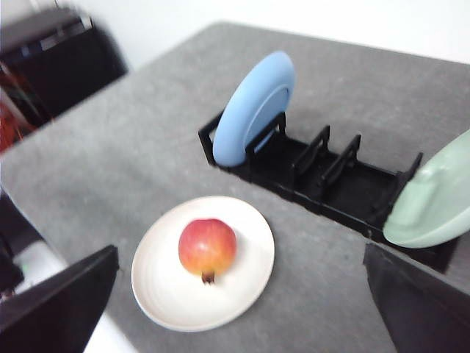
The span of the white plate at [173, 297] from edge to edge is 20 cm.
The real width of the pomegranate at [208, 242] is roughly 8 cm.
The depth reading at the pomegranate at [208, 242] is 41 cm.
